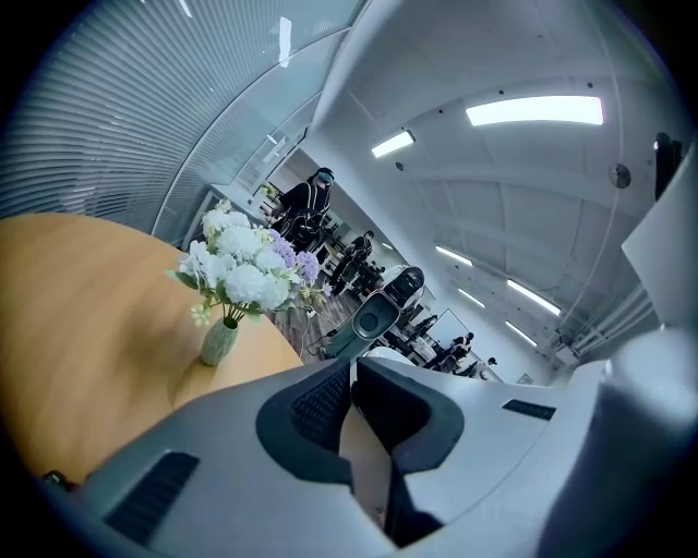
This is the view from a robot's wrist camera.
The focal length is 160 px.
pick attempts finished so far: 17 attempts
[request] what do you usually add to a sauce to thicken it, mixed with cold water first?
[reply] cornstarch
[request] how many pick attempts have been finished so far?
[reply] 17 attempts
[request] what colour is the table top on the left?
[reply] light wood brown
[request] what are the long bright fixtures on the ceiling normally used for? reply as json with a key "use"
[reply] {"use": "lighting the room"}
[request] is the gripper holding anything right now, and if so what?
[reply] nothing, it looks empty
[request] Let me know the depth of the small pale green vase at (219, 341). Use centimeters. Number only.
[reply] 23
